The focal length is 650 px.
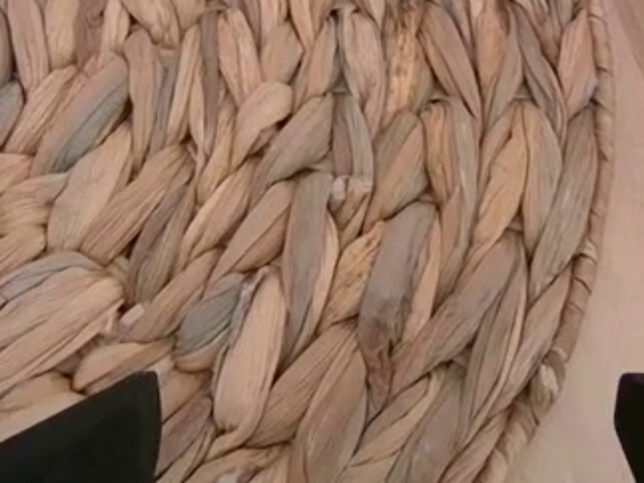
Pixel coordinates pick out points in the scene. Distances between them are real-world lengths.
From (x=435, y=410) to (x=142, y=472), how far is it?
6.6cm

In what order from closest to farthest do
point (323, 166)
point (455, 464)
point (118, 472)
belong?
point (118, 472) < point (455, 464) < point (323, 166)

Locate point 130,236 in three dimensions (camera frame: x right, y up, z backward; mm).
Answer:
(-43, 1, -148)

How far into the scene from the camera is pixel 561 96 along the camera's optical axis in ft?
0.535

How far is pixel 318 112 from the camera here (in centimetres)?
15.8

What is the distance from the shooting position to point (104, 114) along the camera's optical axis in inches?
6.19

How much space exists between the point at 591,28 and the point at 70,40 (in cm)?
13.4

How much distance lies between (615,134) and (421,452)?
96 mm

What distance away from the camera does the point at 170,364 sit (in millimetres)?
138

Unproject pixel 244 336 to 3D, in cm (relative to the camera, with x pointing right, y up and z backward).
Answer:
(-1.7, -2.1, -13.9)

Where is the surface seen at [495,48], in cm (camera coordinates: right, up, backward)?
(4.5, 4.9, -16.6)

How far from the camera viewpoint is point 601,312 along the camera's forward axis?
151mm

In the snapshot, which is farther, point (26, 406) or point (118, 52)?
point (118, 52)

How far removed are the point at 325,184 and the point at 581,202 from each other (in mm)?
61

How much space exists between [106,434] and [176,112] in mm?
94

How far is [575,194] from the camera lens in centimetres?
15.3

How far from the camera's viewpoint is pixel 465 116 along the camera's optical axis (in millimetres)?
158

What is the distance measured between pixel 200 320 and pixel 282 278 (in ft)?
0.066

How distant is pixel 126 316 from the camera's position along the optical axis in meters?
0.141

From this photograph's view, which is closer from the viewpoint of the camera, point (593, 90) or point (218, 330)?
point (218, 330)

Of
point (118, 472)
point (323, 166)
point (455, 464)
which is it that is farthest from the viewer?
point (323, 166)

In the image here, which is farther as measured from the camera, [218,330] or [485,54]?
[485,54]

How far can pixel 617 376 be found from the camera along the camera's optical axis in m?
0.147
